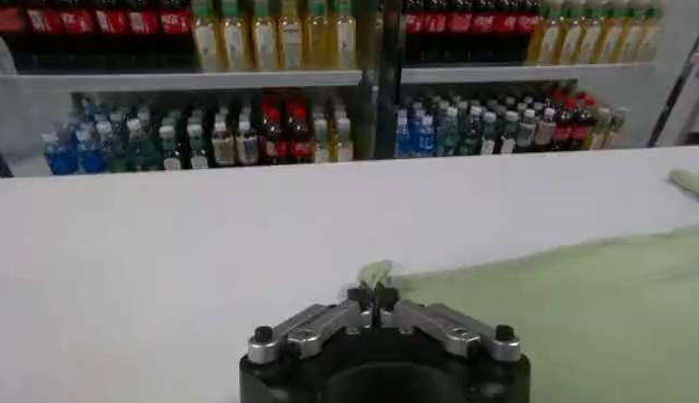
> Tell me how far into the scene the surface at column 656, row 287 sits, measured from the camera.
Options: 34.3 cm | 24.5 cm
24.5 cm
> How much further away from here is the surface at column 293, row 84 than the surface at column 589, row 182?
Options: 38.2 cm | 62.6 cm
62.6 cm
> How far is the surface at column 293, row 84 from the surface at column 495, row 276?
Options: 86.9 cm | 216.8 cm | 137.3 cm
86.9 cm
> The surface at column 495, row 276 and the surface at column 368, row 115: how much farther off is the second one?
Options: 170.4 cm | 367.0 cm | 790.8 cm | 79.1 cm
79.1 cm
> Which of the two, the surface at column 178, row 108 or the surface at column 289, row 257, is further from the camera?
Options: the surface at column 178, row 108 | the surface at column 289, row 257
the surface at column 178, row 108
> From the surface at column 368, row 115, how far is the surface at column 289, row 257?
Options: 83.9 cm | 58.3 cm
83.9 cm
